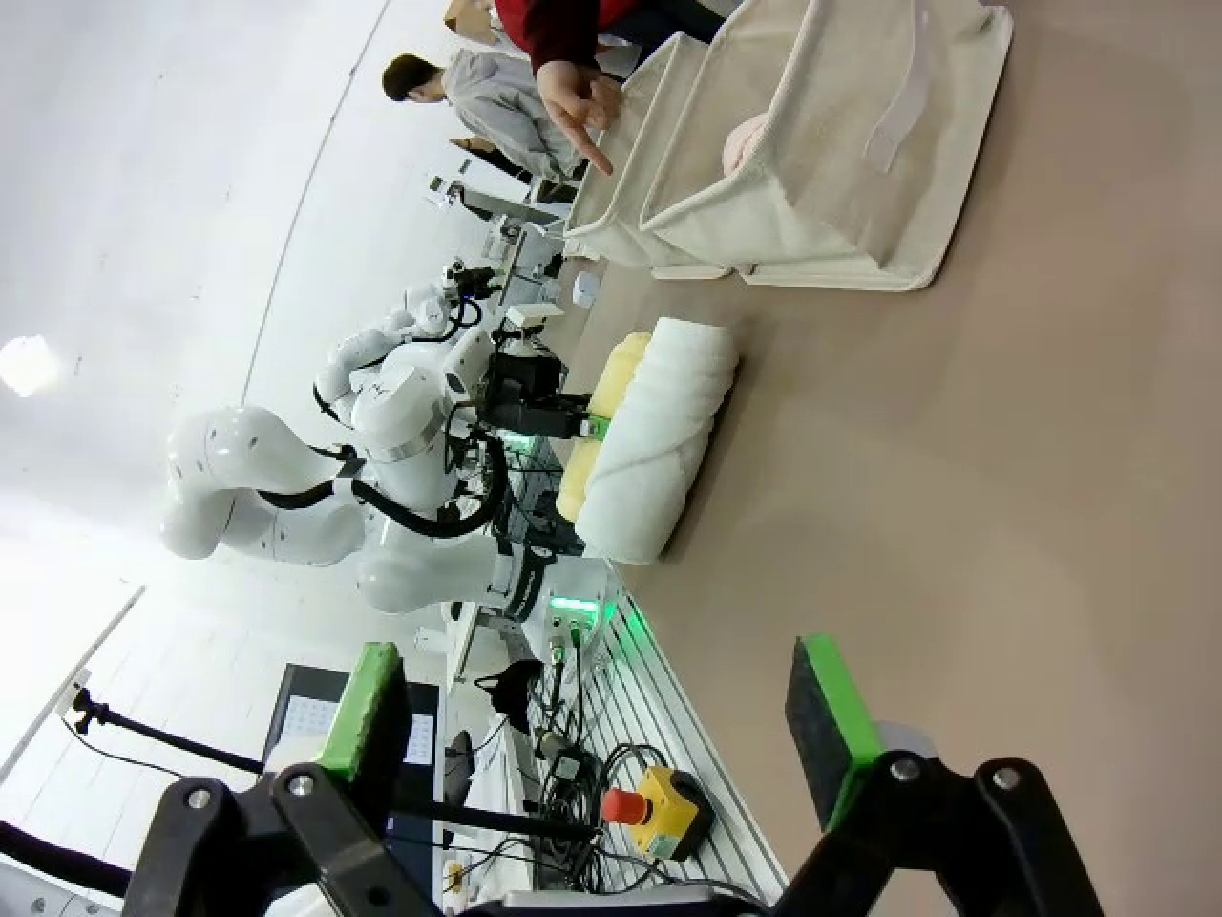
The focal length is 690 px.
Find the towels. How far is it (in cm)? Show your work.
Location: (659, 449)
Edges: (610, 558), (704, 323)
Apparent size = √((704 − 610)² + (558 − 323)²) = 253 px
Real size ≈ 21.4 cm
Distance = focal length × real size / apparent size = 690 × 21.4 / 253 = 58.4 cm
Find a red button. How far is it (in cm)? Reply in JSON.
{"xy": [621, 807], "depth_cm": 64.8}
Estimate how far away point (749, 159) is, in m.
0.332
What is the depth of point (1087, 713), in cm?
20.6
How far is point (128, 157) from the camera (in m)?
3.773
